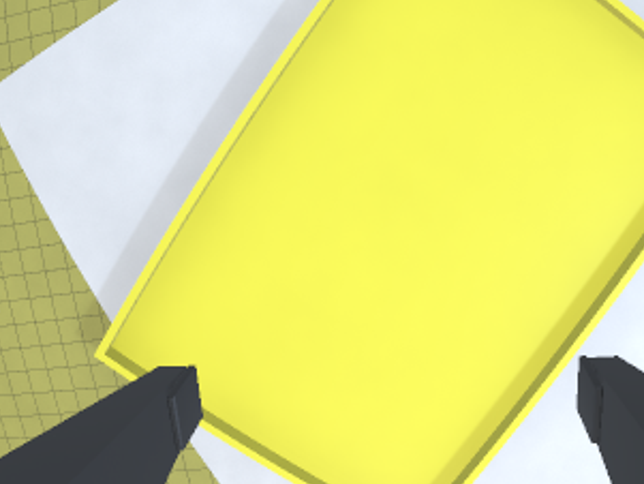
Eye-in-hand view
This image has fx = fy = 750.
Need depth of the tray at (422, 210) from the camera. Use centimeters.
Roughly 36 centimeters
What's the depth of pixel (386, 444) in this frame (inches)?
Roughly 15 inches
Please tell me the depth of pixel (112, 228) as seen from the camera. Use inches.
Roughly 15 inches
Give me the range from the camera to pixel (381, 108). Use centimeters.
Roughly 36 centimeters
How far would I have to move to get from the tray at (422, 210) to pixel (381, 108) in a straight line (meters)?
Roughly 0.05 meters
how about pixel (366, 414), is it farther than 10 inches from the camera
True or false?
True
